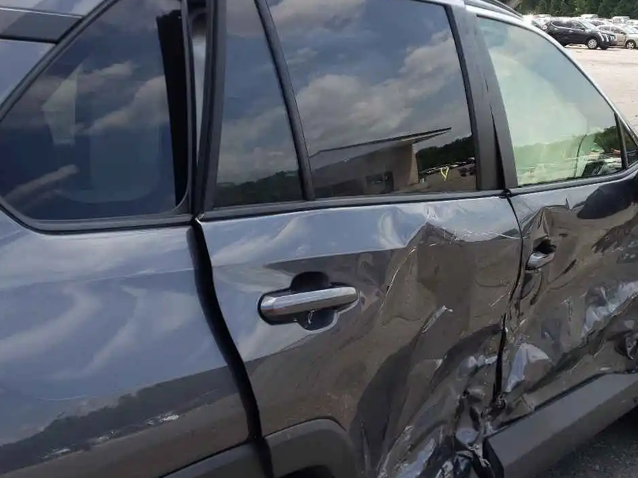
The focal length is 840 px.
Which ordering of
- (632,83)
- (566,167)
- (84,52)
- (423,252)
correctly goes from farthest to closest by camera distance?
(632,83) > (566,167) > (423,252) > (84,52)

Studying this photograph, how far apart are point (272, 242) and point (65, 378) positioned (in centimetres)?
54

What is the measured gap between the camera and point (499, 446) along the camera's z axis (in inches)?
99.1

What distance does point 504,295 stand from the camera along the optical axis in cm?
244

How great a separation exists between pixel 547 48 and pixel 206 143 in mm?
1829

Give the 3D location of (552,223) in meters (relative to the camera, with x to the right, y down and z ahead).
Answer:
(0.74, -0.05, 2.68)

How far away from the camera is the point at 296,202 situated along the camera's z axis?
1.85 metres

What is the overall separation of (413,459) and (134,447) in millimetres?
1011

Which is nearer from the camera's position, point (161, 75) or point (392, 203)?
point (161, 75)

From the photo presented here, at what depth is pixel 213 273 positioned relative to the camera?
158 centimetres

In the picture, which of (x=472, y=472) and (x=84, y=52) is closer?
(x=84, y=52)

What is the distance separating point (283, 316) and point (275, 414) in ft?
0.63

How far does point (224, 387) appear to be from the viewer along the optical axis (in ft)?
5.05

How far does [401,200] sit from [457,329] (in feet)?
1.28

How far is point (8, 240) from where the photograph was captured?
4.36 feet

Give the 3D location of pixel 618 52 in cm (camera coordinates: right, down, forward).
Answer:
(1638, -1019, 4668)

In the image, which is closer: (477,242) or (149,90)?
(149,90)

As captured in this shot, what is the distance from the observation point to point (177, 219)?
160 cm

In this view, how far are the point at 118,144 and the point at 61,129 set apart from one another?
0.13 meters

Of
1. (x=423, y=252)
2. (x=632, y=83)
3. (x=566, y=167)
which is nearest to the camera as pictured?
(x=423, y=252)

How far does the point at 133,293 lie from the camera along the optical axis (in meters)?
1.45

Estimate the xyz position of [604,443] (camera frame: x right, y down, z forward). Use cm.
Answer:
(129, 92, 381)

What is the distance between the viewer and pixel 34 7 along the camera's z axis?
145 centimetres
